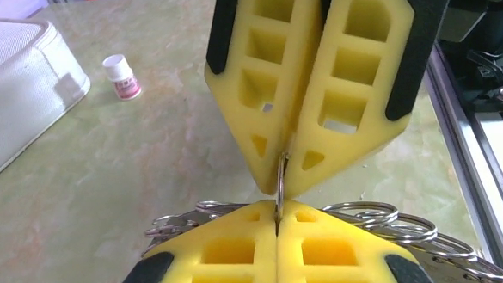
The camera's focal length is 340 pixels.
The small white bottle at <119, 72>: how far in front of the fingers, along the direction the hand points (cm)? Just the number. 27.9
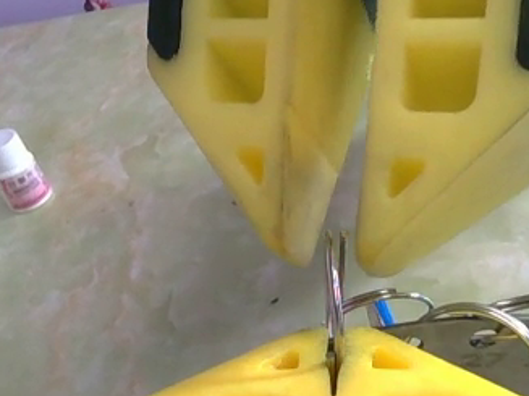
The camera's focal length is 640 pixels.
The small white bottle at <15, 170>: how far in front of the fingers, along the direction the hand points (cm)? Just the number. 26.5
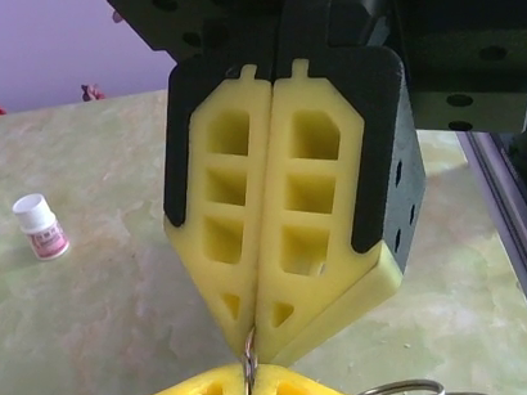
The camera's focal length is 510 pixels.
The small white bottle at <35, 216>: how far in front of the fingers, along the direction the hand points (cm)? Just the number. 27.1
